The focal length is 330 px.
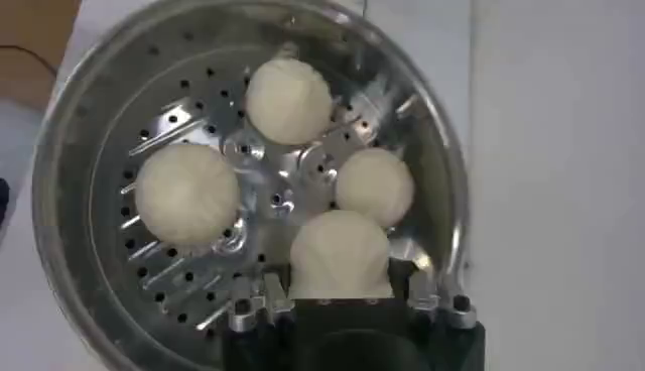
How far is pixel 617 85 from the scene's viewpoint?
1.240 feet

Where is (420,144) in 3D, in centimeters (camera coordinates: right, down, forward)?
(8.9, -4.2, 30.5)

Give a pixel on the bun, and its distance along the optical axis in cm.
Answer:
[374,186], 27.8 cm

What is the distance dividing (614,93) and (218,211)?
0.457m

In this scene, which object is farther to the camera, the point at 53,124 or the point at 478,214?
the point at 478,214

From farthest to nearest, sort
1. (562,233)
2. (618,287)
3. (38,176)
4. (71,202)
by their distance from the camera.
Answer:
(562,233), (618,287), (71,202), (38,176)

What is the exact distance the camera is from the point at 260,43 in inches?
11.57

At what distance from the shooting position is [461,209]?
10.57 inches

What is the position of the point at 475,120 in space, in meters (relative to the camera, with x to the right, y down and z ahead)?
(0.269, -0.125, 0.586)

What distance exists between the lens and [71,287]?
0.171 meters

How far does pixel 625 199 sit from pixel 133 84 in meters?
0.492

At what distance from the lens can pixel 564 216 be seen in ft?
1.339

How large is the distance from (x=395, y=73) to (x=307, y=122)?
0.088m

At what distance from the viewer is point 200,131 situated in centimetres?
27.8

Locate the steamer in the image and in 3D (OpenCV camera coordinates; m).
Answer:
[70,151], at (-0.158, -0.024, 0.201)

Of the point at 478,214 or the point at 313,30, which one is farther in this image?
the point at 478,214

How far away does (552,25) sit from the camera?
1.539ft

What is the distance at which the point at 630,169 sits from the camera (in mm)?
351

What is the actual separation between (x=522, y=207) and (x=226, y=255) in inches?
16.38
